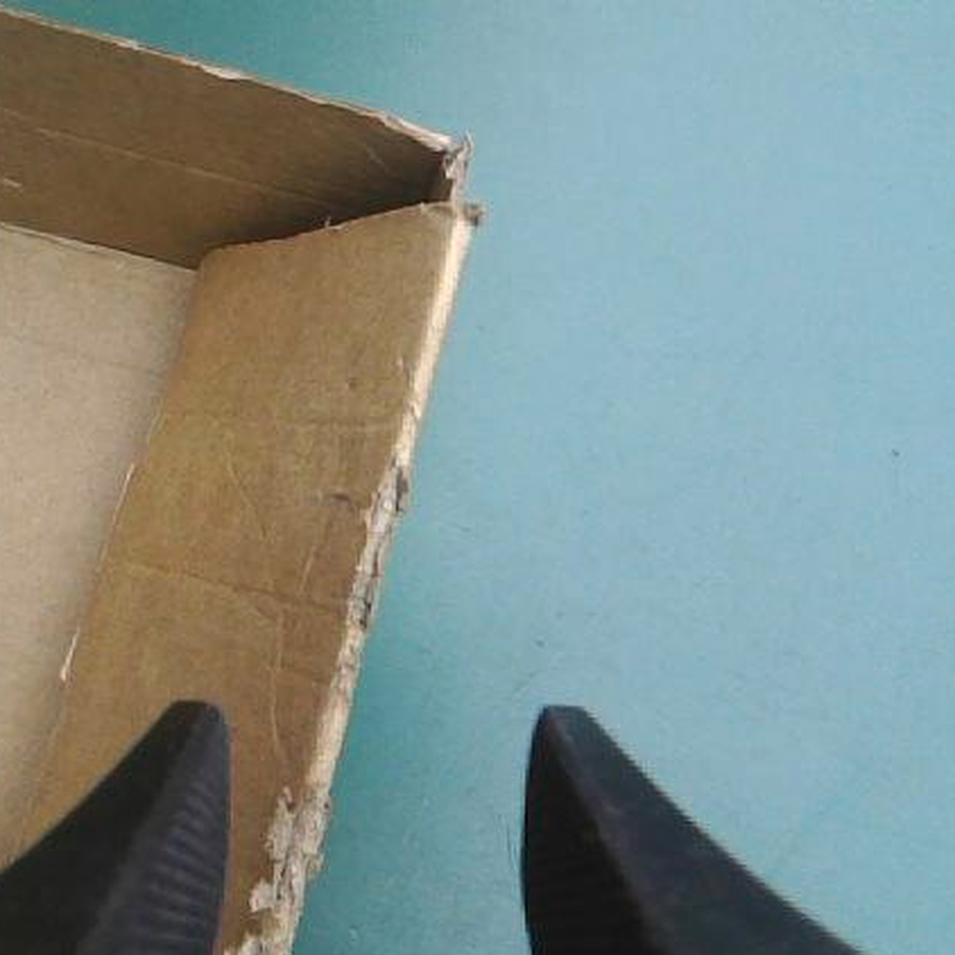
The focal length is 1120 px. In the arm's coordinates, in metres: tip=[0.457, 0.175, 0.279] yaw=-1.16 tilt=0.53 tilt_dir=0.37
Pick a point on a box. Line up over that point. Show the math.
Box: pixel (41, 327)
Spot straight below the gripper: (346, 722)
Offset right in the image ~ -0.085 m
Offset up in the image ~ 0.103 m
Image right, in the arm's axes = (cos(yaw), sin(yaw)) = (cos(-1.16), sin(-1.16)) = (0.399, -0.917)
Image up, in the arm's axes = (-sin(yaw), cos(yaw)) = (0.917, 0.399)
Move = offset right * image right + offset up * image up = -0.085 * (0.399, -0.917) + 0.103 * (0.917, 0.399) = (0.061, 0.119) m
Goal = tip + move = (0.457, 0.175) + (0.061, 0.119) = (0.518, 0.294) m
Distance to move = sqrt(0.061**2 + 0.119**2) = 0.134 m
Lined up before the move (within 0.02 m)? 0.134 >= 0.02, so no
